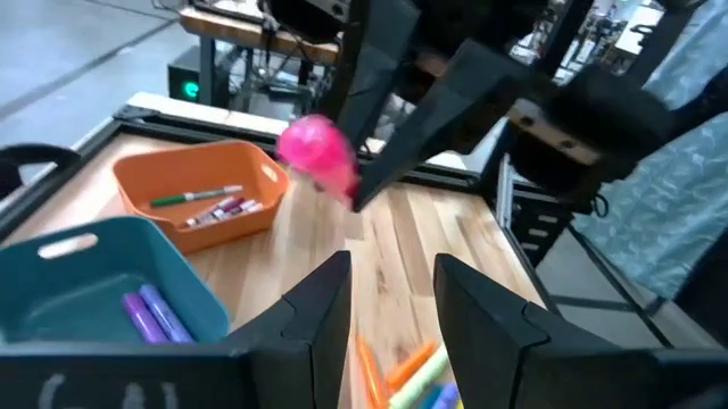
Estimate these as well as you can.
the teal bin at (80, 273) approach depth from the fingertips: 24.3 cm
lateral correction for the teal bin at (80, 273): left
